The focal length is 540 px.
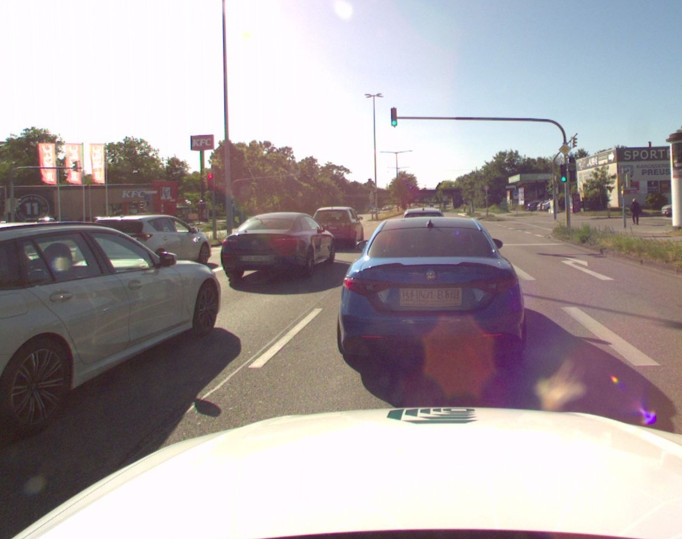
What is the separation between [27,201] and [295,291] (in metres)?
73.3

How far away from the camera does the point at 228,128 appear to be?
87.2 ft

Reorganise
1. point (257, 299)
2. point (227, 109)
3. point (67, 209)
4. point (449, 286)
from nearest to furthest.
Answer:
point (449, 286) < point (257, 299) < point (227, 109) < point (67, 209)

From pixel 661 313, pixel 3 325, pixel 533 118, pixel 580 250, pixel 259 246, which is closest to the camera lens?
pixel 3 325

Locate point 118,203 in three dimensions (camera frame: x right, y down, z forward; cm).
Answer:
(-2933, -922, 7805)

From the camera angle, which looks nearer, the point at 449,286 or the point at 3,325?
the point at 3,325

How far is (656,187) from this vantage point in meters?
49.7

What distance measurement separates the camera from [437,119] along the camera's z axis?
23.7 meters

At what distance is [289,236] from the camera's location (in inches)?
449

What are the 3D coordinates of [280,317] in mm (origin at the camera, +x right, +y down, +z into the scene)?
(-769, 625, 7897)

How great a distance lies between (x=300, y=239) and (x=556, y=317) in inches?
235

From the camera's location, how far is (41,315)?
4.26 m

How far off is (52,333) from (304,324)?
3.40 m

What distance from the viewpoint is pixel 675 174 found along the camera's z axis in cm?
2028

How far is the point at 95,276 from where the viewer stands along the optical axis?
4.96 meters

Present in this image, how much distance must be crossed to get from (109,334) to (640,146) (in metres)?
56.5

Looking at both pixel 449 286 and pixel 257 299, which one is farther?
pixel 257 299

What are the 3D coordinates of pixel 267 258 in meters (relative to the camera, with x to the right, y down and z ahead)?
(-1.39, -0.25, 11.33)

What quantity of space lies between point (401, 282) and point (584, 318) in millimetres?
3532

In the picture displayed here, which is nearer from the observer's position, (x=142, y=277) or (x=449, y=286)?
(x=449, y=286)

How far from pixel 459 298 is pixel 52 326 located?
3103 millimetres

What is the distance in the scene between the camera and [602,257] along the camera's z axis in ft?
47.8

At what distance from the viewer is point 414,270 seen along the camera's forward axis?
15.6 ft
